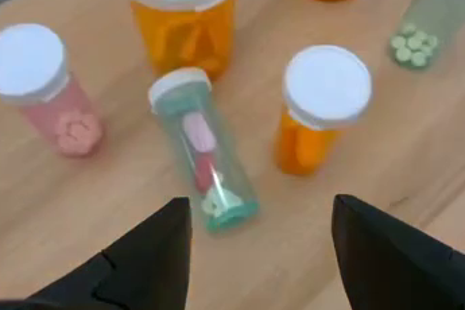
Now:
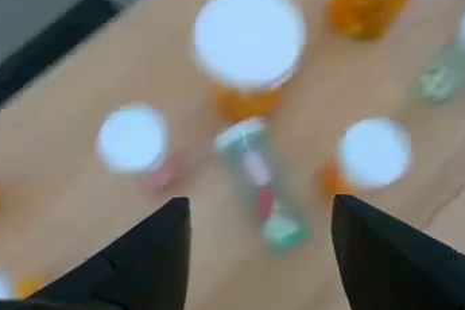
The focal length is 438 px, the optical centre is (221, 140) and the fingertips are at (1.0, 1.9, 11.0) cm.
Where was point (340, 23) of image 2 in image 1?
out of view
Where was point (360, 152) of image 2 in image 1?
[311, 81]
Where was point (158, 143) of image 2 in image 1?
[56, 65]
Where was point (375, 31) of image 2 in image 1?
out of view
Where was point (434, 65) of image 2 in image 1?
[408, 26]
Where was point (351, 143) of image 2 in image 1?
[299, 70]
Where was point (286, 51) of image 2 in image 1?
out of view
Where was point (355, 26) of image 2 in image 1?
out of view
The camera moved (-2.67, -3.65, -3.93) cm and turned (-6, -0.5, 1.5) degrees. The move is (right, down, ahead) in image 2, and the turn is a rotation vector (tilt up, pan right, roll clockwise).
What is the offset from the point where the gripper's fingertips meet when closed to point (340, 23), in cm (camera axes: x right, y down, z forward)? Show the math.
Same point in image 1: out of view, so can't triangulate
Depth by eye ≈ 23.8 cm
Right of the camera = (x − centre x) × depth / focal length = (340 − 221) × 23.8 / 438 = 6.5 cm
Down from the camera = (y − centre y) × depth / focal length = (23 − 140) × 23.8 / 438 = -6.4 cm
Offset = (right, down, depth) − fingertips = (6.5, -6.4, 23.8) − (1.0, 1.9, 11.0) = (5.5, -8.3, 12.8) cm
Is that point where the fingertips would close? no
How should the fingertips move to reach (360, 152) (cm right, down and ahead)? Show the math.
Same point in image 1: (311, 81)
Lens distortion: small
With the camera's turn undone = (311, 81) rotated by (6, 0.5, -1.5) degrees = (315, 31)
Disparity in y = 31 − 152 = -121 px
Pixels from centre = 31 − 140 = -109 px
Depth = (focal length × move down − pixels from centre × move ahead) / disparity = (438 × (-3.65) − (-109) × (-3.93)) / (-121) = (-1598.7 − 428.37) / (-121) = -2027.07 / (-121) = 16.8 cm
Right of the camera = (x − centre x) × depth / focal length = (360 − 221) × 16.8 / 438 = 5.3 cm
Down from the camera = (y − centre y) × depth / focal length = (152 − 140) × 16.8 / 438 = 0.5 cm
Offset = (right, down, depth) − fingertips = (5.3, 0.5, 16.8) − (1.0, 1.9, 11.0) = (4.3, -1.4, 5.8) cm
Is that point where the fingertips would close? no
